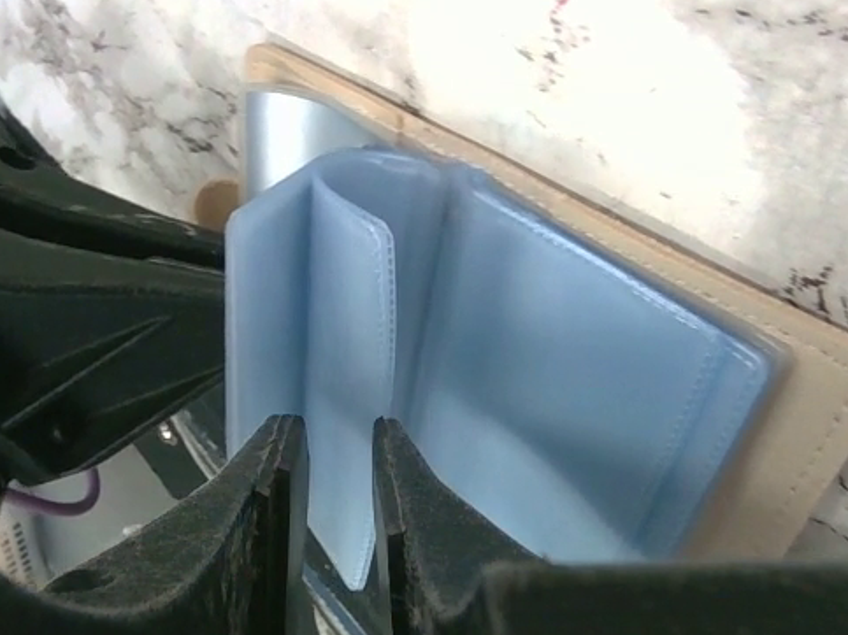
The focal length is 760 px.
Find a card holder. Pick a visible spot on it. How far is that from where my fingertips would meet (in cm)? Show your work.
Where the fingertips would meet: pixel (337, 433), depth ~ 14.9 cm
Card holder: pixel (424, 309), depth ~ 16.4 cm
Forward = object depth - fingertip depth = 16.4 - 14.9 = 1.5 cm
Right of the fingertips ~ 1.8 cm
Down from the fingertips ~ -2.5 cm
Total distance = sqrt(forward**2 + right**2 + down**2) = sqrt(1.5**2 + 1.8**2 + (-2.5)**2) = 3.4 cm
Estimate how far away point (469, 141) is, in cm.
15.3
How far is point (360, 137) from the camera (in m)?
0.175
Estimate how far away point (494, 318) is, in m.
0.152
